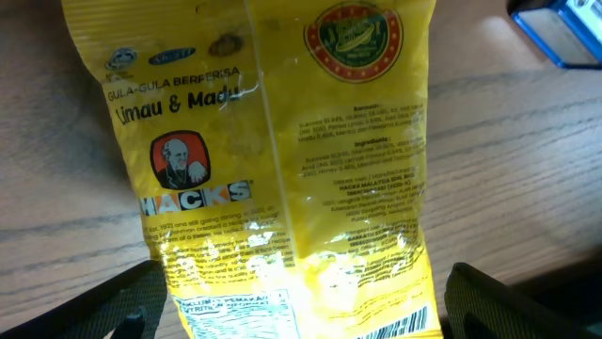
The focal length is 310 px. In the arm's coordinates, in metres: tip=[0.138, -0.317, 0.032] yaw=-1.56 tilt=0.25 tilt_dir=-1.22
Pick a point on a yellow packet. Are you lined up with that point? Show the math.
Yellow packet: at (264, 89)
Spot straight below the gripper: (299, 276)
Offset right in the picture ~ -0.007 m
Offset up in the picture ~ 0.056 m
Picture right, in the arm's axes = (cos(yaw), sin(yaw)) = (cos(-1.56), sin(-1.56)) = (0.011, -1.000)
Picture up, in the arm's axes = (-sin(yaw), cos(yaw)) = (1.000, 0.011)
Move = offset right * picture right + offset up * picture up = -0.007 * (0.011, -1.000) + 0.056 * (1.000, 0.011) = (0.056, 0.008) m
Goal = tip + move = (0.138, -0.317) + (0.056, 0.008) = (0.194, -0.309) m
Distance to move = sqrt(0.056**2 + 0.008**2) = 0.057 m
Lined up (within 0.02 m)? 0.057 >= 0.02, so no
